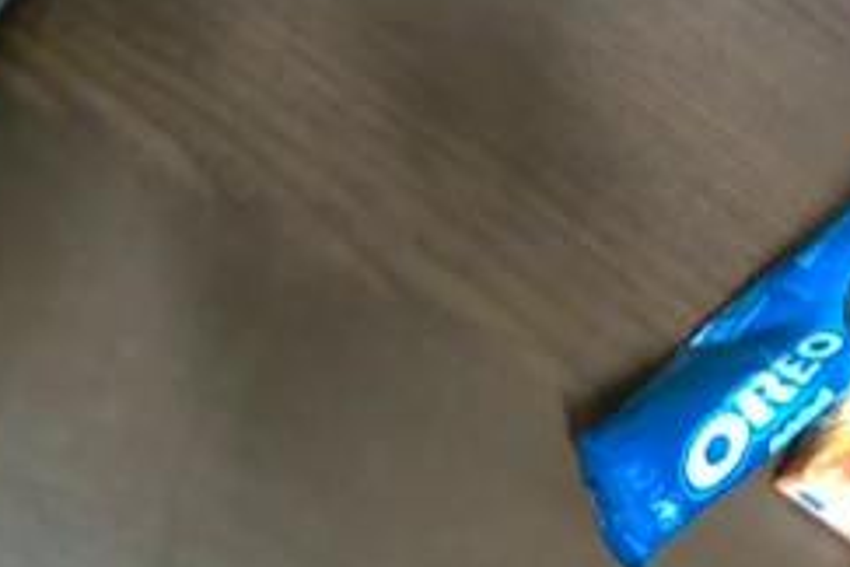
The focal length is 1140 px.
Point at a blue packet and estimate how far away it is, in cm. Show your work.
Pixel: (771, 358)
Edge pixels: (723, 312), (814, 418)
Apparent size = √((814 - 723)² + (418 - 312)²) = 140 px
Real size ≈ 5.4 cm
Depth = focal length · real size / apparent size = 1140 · 5.4 / 140 = 44.0 cm
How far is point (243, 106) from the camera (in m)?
0.415
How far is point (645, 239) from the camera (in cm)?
44.6
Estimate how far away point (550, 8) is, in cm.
45.0
